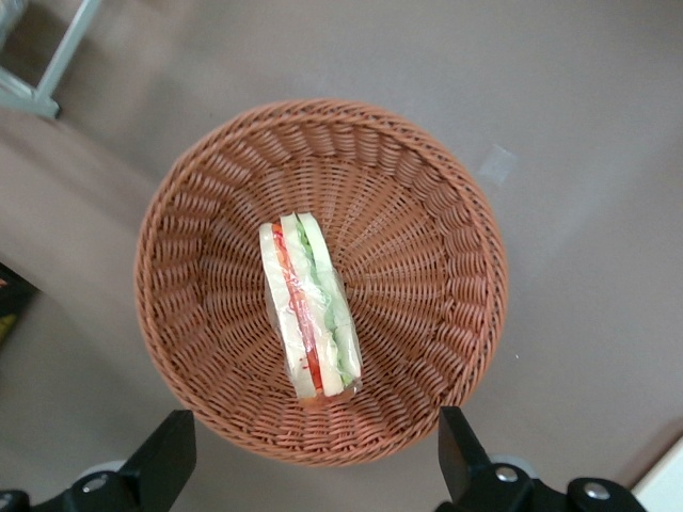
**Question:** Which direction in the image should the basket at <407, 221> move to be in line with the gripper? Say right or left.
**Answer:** left

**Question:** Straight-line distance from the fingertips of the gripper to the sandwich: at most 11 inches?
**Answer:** Yes

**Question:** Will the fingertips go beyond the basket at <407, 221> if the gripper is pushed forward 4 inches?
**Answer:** No

